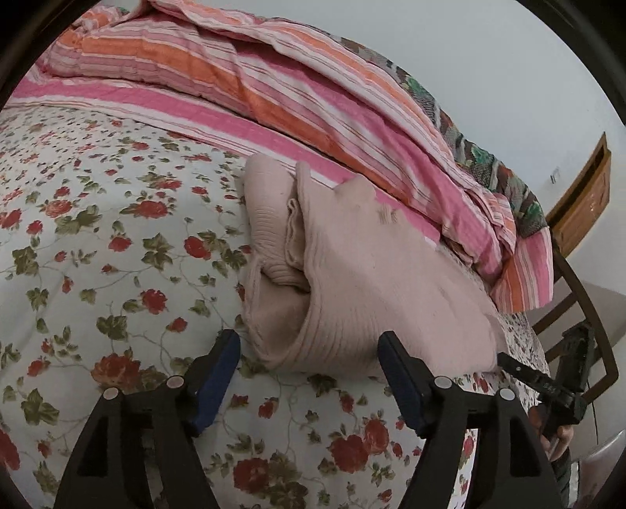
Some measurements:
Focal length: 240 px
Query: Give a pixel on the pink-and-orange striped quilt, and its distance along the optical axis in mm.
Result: (235, 90), 265 millimeters
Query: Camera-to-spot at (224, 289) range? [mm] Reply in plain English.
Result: Close to 132 millimeters.
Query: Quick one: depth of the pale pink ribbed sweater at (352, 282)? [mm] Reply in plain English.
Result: About 146 millimeters.
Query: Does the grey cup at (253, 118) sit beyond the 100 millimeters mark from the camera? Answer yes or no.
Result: I can't find the grey cup in this picture.
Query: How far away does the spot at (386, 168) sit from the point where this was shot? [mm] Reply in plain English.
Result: Looks like 380 millimeters.
